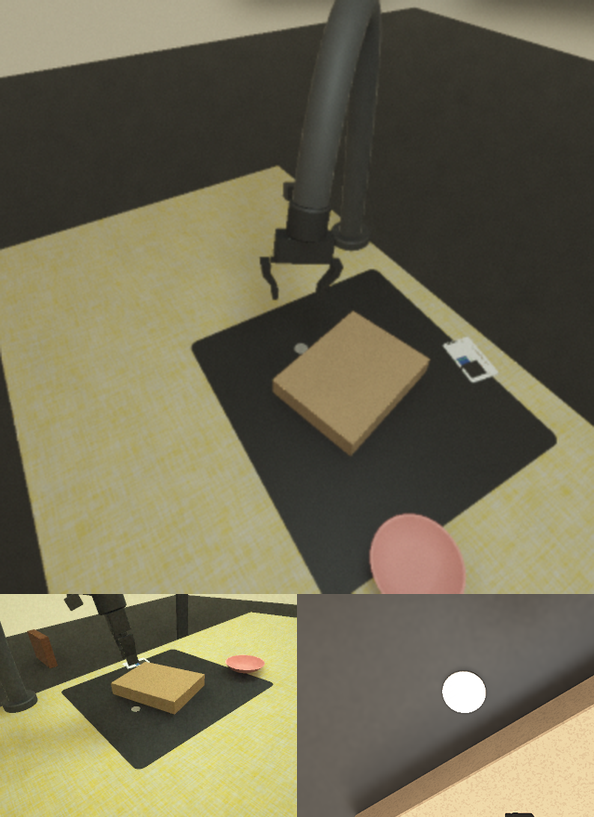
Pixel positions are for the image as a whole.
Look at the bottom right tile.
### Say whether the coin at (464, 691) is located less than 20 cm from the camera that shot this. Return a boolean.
False

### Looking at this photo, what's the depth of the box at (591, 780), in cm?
23.0 cm.

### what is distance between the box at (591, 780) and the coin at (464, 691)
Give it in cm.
7.6 cm.

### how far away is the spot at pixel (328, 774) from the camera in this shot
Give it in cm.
28.9 cm.

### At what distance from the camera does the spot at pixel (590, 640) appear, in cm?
24.5 cm.

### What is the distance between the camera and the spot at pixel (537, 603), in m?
0.242 m.

